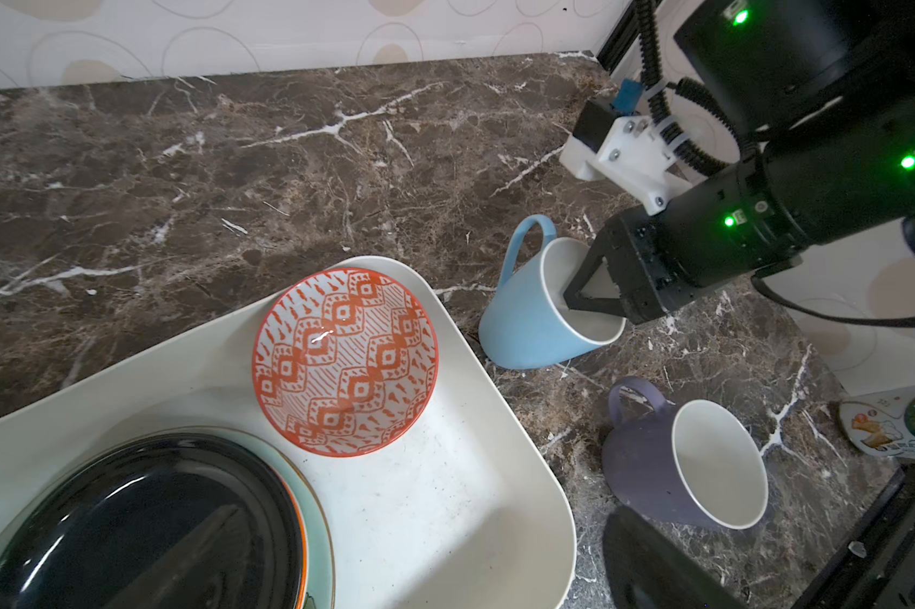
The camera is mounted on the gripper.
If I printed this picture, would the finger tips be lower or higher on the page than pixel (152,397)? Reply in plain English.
In the picture, the finger tips appear lower than pixel (152,397).
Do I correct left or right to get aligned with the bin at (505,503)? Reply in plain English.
My answer: right.
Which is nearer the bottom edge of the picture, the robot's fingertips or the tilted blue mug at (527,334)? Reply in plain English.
The robot's fingertips are closer to the bottom edge than the tilted blue mug at (527,334).
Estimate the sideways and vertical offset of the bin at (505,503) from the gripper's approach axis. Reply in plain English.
The sideways and vertical offset from the gripper's axis to the bin at (505,503) is 71 millimeters to the right and 180 millimeters down.
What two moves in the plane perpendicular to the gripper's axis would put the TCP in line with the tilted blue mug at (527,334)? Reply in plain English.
Go 84 millimeters to the right and 50 millimeters down.
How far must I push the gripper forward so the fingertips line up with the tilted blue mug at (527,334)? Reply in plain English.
I'd say 191 millimeters.
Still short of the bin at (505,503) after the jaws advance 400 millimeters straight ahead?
No
